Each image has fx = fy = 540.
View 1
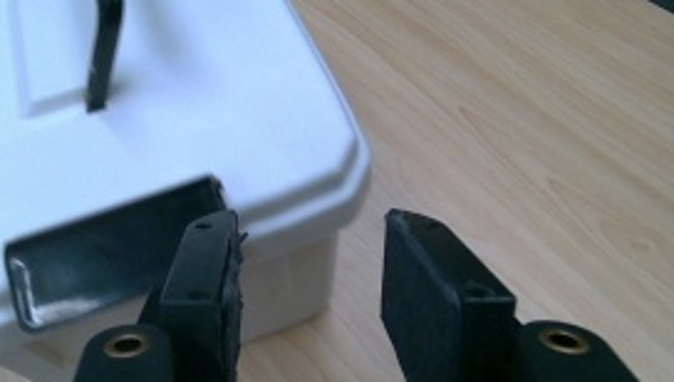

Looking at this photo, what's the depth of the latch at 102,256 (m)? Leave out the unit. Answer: 0.153
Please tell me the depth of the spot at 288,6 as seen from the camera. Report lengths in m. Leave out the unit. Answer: 0.220
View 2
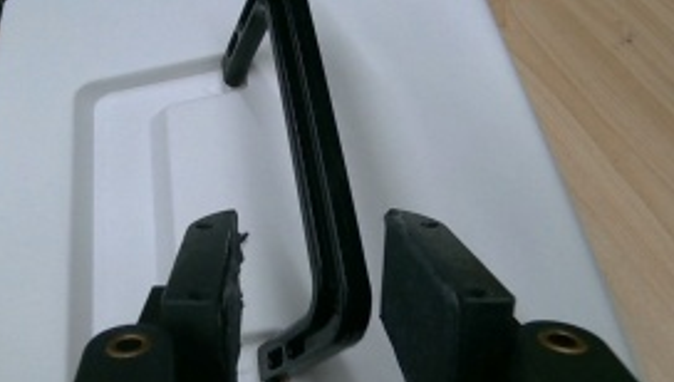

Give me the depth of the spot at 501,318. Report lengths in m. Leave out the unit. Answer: 0.073
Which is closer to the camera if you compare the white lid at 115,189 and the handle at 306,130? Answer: handle
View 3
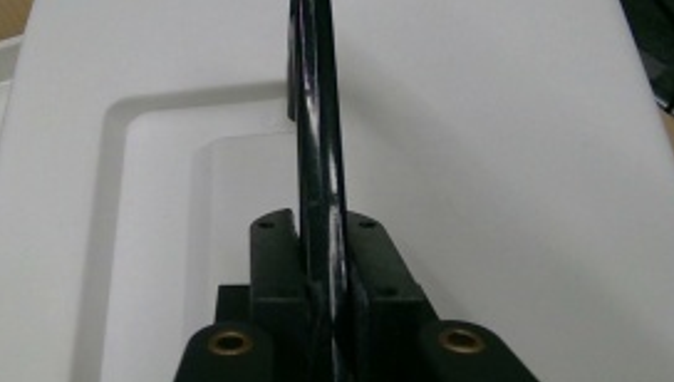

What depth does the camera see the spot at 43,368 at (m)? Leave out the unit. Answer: 0.108
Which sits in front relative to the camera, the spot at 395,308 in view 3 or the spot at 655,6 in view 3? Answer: spot at 395,308 in view 3
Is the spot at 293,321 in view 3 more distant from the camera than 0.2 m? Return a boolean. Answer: false
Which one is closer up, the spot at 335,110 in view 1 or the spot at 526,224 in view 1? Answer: spot at 335,110 in view 1
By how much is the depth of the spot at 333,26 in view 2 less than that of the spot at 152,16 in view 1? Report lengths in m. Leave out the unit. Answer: 0.036
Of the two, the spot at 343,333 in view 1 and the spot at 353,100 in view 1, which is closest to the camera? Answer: spot at 343,333 in view 1
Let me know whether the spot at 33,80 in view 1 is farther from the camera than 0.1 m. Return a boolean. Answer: true
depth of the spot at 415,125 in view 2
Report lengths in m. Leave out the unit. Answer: 0.162
